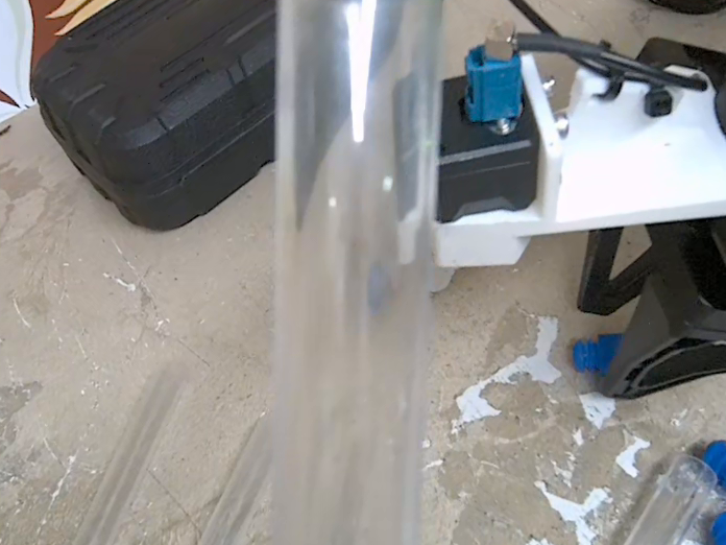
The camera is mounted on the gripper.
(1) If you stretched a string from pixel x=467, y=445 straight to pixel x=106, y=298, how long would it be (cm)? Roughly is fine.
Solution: 21 cm.
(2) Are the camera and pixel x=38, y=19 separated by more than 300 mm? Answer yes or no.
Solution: Yes.
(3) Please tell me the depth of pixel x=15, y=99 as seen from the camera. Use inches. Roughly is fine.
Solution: 21 in.
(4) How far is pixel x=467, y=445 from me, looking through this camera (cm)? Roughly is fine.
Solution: 29 cm.
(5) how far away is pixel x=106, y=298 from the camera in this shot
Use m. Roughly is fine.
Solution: 0.37 m.
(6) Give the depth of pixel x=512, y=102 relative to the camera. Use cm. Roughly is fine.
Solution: 20 cm.
